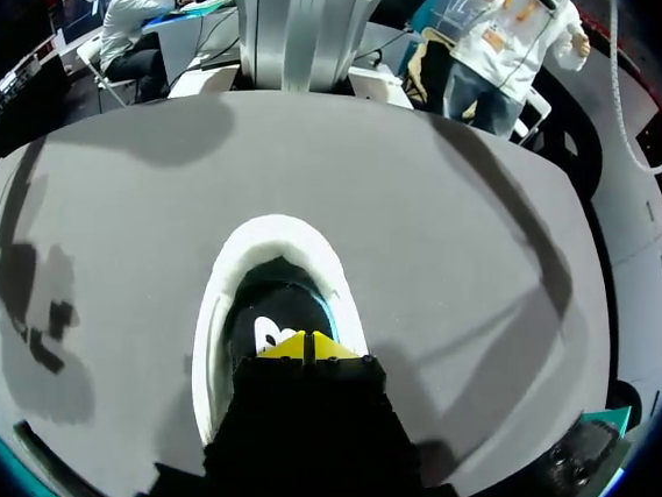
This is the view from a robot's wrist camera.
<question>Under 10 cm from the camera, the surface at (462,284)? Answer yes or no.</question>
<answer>no</answer>
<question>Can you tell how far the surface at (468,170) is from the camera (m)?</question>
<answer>about 0.309 m</answer>
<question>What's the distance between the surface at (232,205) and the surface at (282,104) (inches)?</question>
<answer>about 6.7 in</answer>
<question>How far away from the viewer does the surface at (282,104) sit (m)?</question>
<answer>about 0.283 m</answer>
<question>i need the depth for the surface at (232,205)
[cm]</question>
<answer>about 21.3 cm</answer>
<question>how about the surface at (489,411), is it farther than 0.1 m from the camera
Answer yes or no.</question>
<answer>yes</answer>
